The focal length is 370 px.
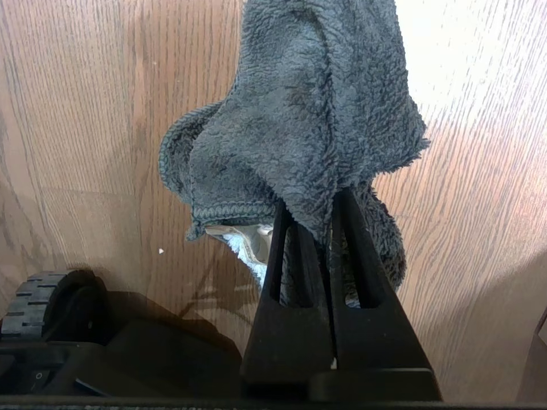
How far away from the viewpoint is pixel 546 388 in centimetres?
57.3

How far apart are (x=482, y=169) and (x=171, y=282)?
449 millimetres

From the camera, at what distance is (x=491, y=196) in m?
0.456

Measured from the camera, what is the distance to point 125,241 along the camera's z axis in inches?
20.77

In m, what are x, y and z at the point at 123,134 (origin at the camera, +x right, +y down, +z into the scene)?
(-0.186, -0.087, 0.464)

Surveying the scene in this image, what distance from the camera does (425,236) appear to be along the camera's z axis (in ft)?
1.592

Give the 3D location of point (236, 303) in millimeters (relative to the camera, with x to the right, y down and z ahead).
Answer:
(-55, 148, 553)

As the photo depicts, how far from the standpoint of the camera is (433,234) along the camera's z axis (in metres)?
0.484

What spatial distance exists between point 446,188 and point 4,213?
0.596 meters

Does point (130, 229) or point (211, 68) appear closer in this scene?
point (211, 68)

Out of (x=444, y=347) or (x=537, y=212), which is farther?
(x=444, y=347)

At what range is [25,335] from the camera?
433 mm

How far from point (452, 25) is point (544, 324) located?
0.440 m

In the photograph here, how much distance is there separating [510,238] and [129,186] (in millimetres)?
509

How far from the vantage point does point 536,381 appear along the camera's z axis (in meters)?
0.570

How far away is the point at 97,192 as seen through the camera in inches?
19.68
